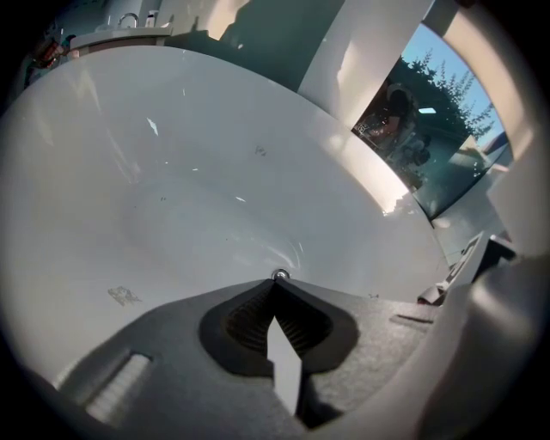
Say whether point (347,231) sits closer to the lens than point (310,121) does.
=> no
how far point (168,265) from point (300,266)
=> 440 millimetres
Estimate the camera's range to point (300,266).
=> 446 millimetres
